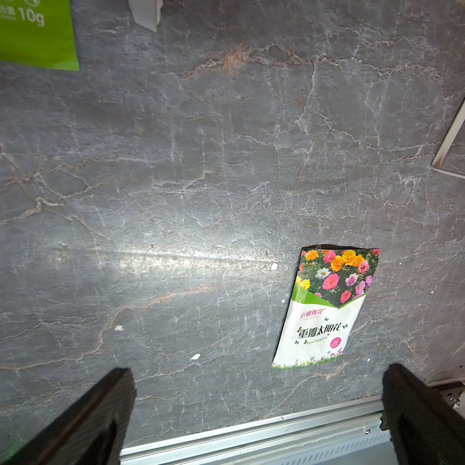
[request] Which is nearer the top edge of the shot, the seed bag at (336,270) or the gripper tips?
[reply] The seed bag at (336,270) is nearer the top of the shot than the gripper tips.
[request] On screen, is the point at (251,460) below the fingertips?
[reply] Yes.
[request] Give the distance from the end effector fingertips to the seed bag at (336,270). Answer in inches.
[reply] The fingertips are 7.7 inches from the seed bag at (336,270).
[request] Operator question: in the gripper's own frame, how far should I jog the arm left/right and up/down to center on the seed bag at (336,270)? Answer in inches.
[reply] In the gripper frame, pointing the fingers straight at the seed bag at (336,270) calls for a shift of 3.2 inches to the right and 2.7 inches down.
